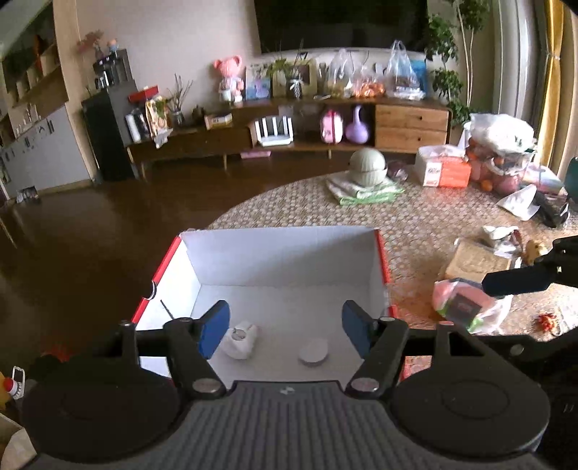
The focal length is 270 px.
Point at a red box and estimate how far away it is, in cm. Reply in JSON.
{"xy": [382, 260], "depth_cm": 28.9}
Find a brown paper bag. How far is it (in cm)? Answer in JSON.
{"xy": [473, 260], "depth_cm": 35.7}
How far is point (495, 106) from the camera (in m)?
1.26
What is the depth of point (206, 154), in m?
1.94
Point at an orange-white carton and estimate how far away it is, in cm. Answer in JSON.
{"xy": [444, 167], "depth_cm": 56.0}
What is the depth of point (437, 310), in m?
0.32
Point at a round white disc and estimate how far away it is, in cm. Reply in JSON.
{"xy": [313, 354], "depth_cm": 31.1}
